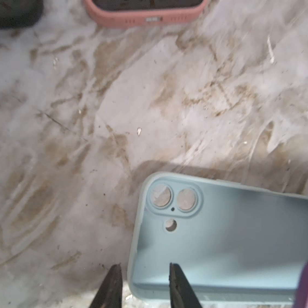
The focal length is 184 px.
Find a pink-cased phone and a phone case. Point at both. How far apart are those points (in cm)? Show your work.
Pink-cased phone: pixel (144, 12), depth ≈ 10.4 cm
Phone case: pixel (228, 240), depth ≈ 13.1 cm
Offset across the image ≈ 14.3 cm
Depth offset = 13.1 - 10.4 = 2.7 cm
Distance = sqrt(offset across the image^2 + depth offset^2) = sqrt(14.3^2 + 2.7^2) = 14.6 cm
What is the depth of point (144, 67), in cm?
11.5
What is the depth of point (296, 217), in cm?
14.1
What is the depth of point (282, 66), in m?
0.134
